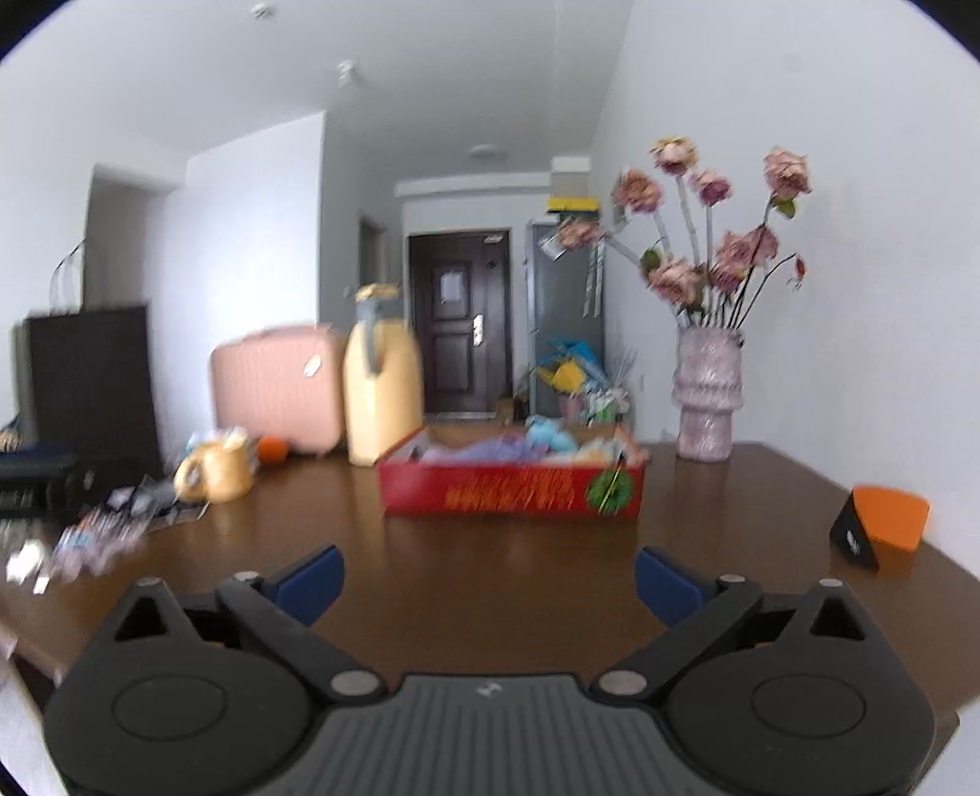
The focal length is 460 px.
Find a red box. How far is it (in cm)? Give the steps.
Location: (413, 487)
Opposite edges: (376, 467), (644, 472)
Size in pixels = √((644 - 376)² + (472 - 467)²) = 268 px
True size ≈ 32.4 cm
Depth = focal length · true size / size in pixels = 460 · 32.4 / 268 = 55.6 cm
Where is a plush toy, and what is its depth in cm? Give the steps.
Location: (546, 432)
Opposite edges: (527, 429), (574, 440)
Size in pixels = √((574 - 527)² + (440 - 429)²) = 48 px
True size ≈ 7.7 cm
Depth = focal length · true size / size in pixels = 460 · 7.7 / 48 = 73.8 cm
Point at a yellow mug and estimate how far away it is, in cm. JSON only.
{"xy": [215, 474], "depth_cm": 60.5}
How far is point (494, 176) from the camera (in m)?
4.219
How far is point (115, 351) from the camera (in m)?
0.543
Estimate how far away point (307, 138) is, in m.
2.576
